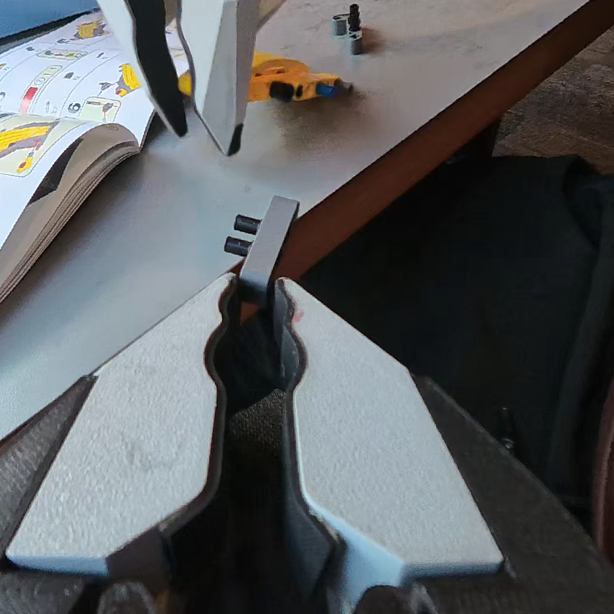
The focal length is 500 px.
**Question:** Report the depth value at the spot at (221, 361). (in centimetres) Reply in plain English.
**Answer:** It's 10.6cm away.

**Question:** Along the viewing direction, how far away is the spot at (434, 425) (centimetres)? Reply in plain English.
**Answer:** It's roughly 8.6cm from the lens.

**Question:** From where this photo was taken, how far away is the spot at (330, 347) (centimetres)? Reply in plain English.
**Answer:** Its depth is about 10.3cm.

